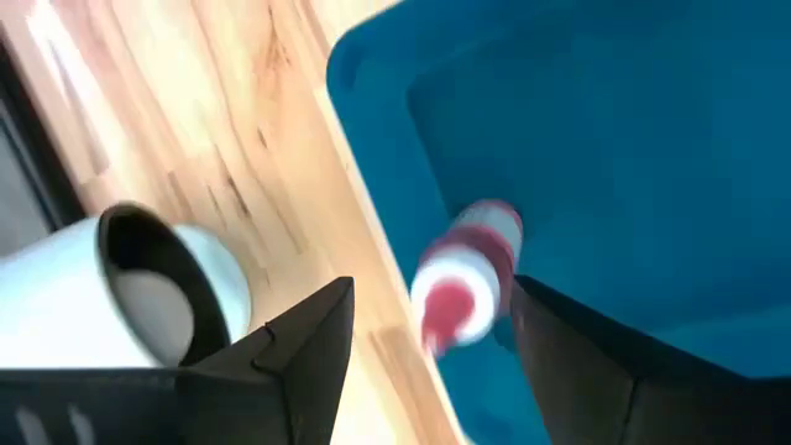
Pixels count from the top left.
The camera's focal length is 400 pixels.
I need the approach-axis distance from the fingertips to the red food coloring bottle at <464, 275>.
1.3 cm
